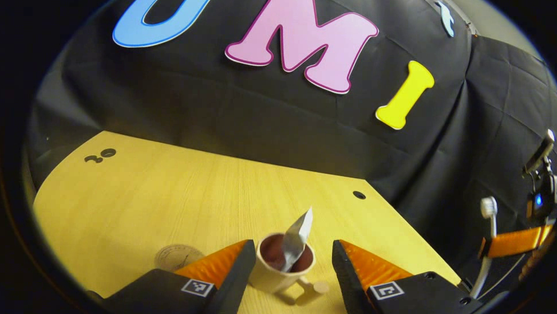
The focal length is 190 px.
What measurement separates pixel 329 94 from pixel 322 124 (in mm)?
108

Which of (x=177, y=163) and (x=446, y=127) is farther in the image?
(x=446, y=127)

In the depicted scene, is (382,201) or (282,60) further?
(382,201)

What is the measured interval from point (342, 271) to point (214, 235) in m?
0.259

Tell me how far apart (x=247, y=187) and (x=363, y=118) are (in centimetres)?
43.5

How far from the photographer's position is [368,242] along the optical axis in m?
0.376

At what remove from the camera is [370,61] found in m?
0.431

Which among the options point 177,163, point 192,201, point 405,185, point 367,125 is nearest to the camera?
point 192,201

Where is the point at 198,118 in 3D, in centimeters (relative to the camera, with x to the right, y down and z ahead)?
(-22.9, -12.4, 48.1)

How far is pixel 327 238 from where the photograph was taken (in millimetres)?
360

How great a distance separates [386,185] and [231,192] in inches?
27.51

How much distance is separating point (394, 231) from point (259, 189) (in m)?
0.441

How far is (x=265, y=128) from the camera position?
0.534 metres

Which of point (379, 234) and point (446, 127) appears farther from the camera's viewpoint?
point (446, 127)

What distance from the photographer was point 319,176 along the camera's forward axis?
2.152 ft

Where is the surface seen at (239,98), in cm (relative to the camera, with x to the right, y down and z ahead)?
(-10.7, -17.6, 46.3)

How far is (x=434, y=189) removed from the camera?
0.618 metres

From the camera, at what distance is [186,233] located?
0.883ft

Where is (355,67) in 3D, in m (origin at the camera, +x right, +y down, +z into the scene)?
(0.214, -0.299, 0.442)

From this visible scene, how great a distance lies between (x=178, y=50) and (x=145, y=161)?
13.16 inches

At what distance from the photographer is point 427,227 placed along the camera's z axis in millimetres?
618

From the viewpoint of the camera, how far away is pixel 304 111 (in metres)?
0.512

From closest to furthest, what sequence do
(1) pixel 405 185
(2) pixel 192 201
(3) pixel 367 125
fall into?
(2) pixel 192 201 → (3) pixel 367 125 → (1) pixel 405 185
